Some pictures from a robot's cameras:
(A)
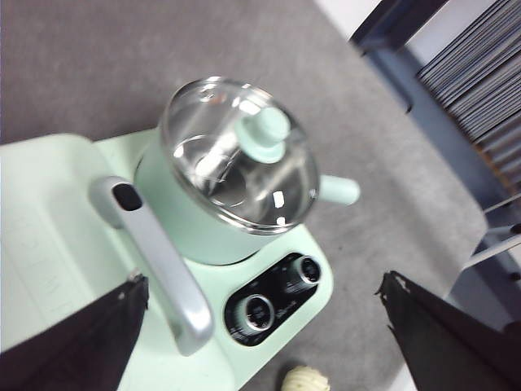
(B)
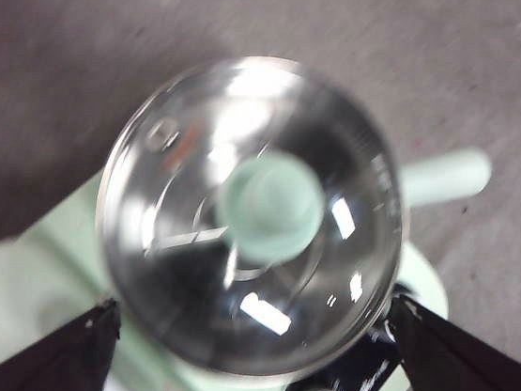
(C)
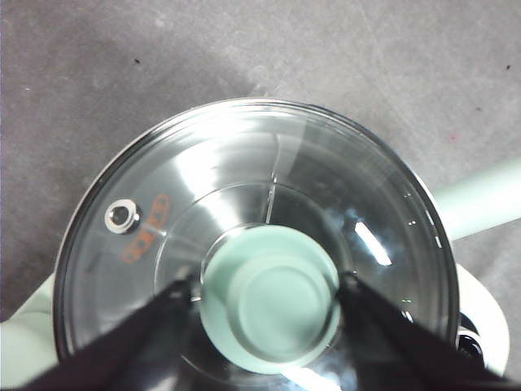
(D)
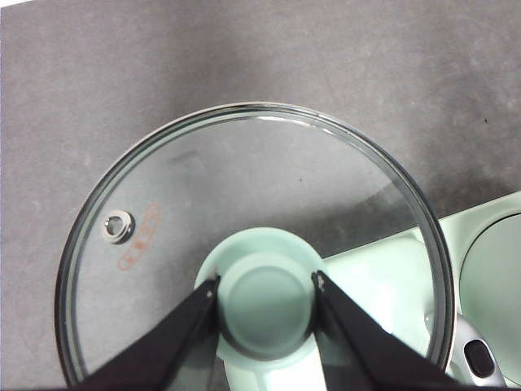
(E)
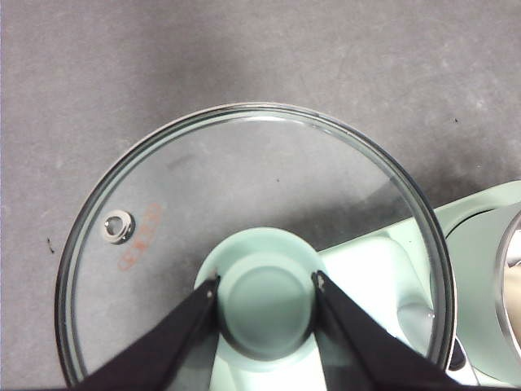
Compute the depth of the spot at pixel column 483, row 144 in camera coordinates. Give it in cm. 42.9 centimeters
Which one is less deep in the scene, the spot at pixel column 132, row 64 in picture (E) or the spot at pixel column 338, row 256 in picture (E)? the spot at pixel column 338, row 256 in picture (E)
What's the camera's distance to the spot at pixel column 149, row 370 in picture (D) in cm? 7.2 centimeters
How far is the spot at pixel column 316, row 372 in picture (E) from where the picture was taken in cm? 23.3 centimeters
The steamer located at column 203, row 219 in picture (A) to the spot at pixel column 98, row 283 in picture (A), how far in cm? 8.6 centimeters
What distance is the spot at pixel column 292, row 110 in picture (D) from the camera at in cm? 15.4 centimeters
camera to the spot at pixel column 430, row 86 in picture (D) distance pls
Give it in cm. 42.6 centimeters
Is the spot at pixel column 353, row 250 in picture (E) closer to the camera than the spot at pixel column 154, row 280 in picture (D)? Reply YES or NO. YES
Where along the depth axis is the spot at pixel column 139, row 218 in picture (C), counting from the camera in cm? 15.1 centimeters
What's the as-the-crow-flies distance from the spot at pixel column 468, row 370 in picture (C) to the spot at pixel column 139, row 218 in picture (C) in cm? 12.3 centimeters
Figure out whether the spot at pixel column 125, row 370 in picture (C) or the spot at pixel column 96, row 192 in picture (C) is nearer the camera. the spot at pixel column 125, row 370 in picture (C)
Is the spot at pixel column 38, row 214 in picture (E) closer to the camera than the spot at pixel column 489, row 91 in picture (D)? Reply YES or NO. YES
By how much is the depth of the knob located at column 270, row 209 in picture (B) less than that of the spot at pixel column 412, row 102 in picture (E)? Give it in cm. 25.7 centimeters
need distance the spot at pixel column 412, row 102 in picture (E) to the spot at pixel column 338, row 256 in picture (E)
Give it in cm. 23.5 centimeters
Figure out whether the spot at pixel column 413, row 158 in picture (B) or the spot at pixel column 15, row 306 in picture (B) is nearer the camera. the spot at pixel column 15, row 306 in picture (B)
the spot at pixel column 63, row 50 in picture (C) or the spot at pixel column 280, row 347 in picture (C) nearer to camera the spot at pixel column 280, row 347 in picture (C)
